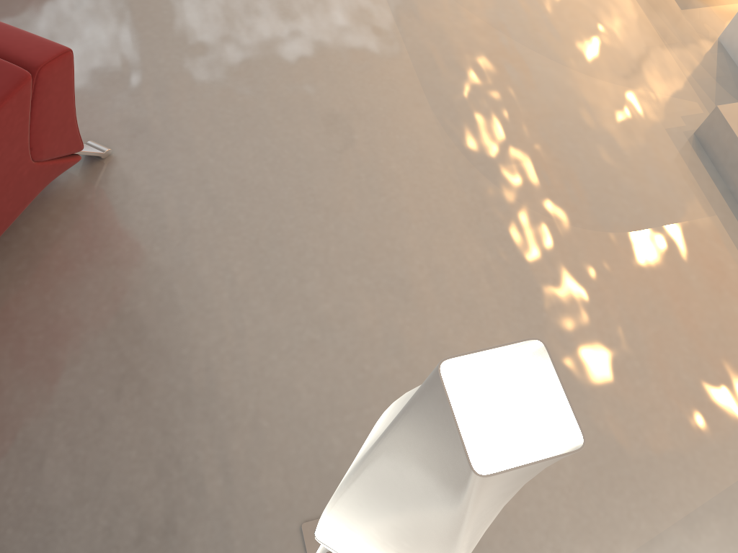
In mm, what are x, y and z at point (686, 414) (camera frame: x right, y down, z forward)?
(1247, 542, 2510)

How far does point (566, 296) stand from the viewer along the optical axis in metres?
2.70

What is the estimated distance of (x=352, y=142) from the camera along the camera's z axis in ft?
9.71

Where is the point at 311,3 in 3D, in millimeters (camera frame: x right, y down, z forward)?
(-302, -1440, 3364)

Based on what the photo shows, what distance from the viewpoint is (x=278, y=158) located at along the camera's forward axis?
2876 mm

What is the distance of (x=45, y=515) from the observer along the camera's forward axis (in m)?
2.10

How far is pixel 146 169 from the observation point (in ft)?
9.09

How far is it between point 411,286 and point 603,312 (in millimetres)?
820

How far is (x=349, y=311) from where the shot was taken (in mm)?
2561

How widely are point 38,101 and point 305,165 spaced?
1.11 meters

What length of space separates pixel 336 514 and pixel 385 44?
2.81m

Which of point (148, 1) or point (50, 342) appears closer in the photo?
point (50, 342)

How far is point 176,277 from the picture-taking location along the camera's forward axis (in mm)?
2549

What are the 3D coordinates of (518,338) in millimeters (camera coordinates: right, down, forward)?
(605, 249, 2586)

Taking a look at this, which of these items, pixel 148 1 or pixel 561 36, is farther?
pixel 561 36

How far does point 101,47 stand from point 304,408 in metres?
2.03

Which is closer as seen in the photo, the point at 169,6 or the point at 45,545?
the point at 45,545

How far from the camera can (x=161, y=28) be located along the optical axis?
3165 mm

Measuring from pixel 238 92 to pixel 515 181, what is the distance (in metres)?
1.37

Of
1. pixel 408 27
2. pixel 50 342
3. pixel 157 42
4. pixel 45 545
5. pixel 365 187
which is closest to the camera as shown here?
pixel 45 545

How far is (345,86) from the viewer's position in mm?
3118

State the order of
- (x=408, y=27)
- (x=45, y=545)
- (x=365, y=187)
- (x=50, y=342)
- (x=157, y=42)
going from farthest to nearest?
(x=408, y=27), (x=157, y=42), (x=365, y=187), (x=50, y=342), (x=45, y=545)

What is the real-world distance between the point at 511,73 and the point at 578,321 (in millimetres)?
1391
